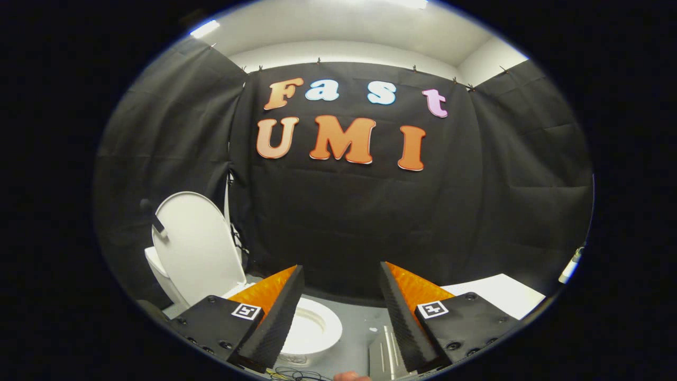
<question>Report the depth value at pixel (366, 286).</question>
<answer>114.4 centimetres from the camera.</answer>
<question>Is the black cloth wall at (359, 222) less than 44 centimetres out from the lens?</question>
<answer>no</answer>
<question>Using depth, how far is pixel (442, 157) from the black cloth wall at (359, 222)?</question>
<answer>I'd say 72.6 centimetres.</answer>
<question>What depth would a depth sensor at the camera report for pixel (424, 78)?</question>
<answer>Estimated at 94.1 centimetres.</answer>
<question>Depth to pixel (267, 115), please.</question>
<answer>Close to 115.2 centimetres.</answer>
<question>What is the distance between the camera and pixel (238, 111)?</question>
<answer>117.5 centimetres from the camera.</answer>
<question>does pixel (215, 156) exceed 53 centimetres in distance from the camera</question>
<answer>yes</answer>
